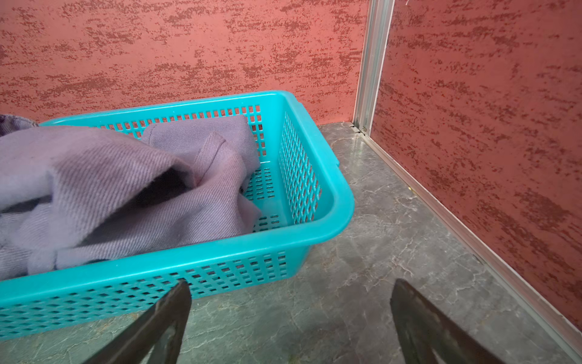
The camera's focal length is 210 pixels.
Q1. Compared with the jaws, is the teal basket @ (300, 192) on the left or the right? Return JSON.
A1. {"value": "right"}

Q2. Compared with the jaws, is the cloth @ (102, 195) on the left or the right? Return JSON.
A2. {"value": "left"}

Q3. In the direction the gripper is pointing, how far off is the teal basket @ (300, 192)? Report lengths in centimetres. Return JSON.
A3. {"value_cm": 12.6}

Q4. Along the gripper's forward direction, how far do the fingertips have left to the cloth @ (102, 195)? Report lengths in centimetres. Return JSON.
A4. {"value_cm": 1.2}

